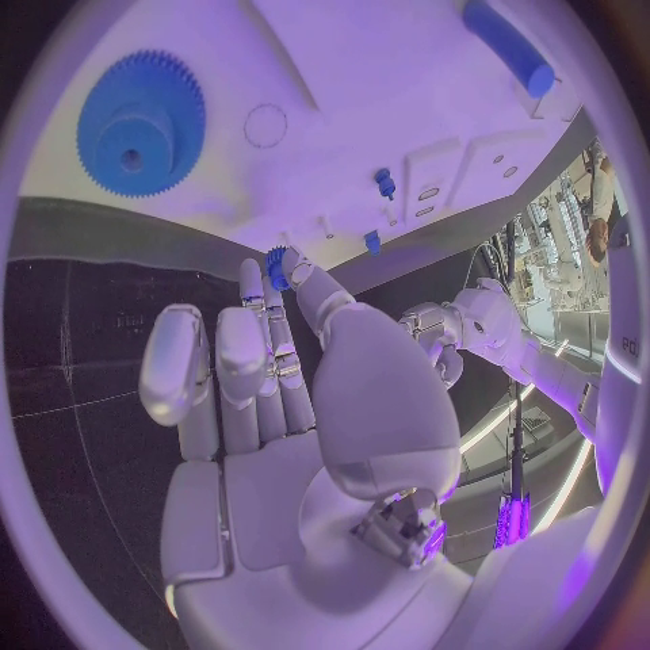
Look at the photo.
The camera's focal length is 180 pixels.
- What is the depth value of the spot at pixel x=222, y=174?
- 8.7 centimetres
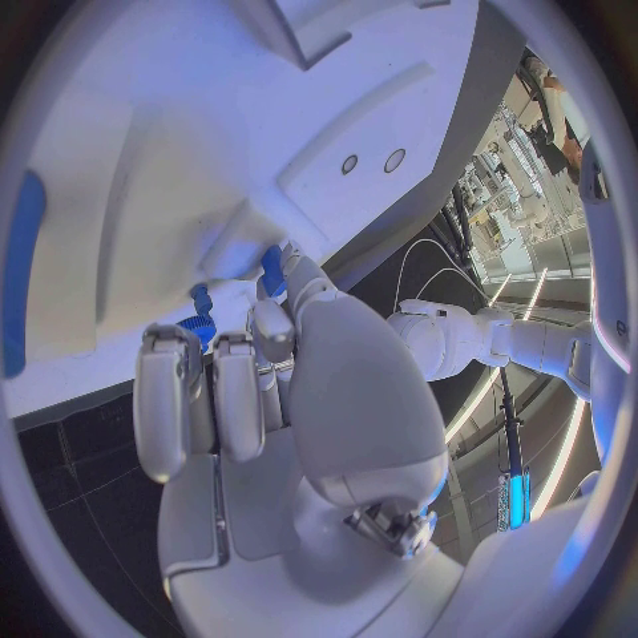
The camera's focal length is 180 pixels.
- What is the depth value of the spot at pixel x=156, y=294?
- 8.9 centimetres
